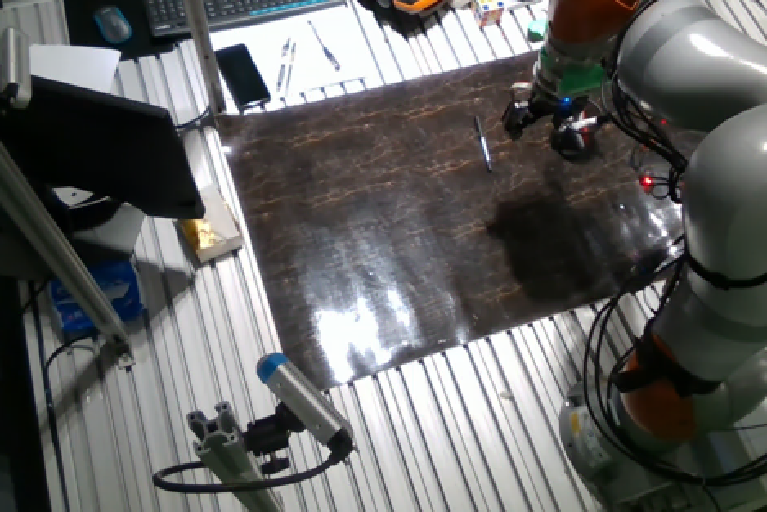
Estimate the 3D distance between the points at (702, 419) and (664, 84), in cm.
42.6
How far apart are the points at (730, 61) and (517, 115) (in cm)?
46.5
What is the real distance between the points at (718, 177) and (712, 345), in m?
0.256
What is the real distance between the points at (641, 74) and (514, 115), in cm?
39.1
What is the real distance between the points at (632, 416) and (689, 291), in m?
0.201
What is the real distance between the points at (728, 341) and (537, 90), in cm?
52.0
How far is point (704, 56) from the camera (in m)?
0.817
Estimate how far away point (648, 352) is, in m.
0.951
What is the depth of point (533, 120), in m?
1.262
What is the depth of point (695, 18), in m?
0.845
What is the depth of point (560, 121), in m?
1.335
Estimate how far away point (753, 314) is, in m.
0.826
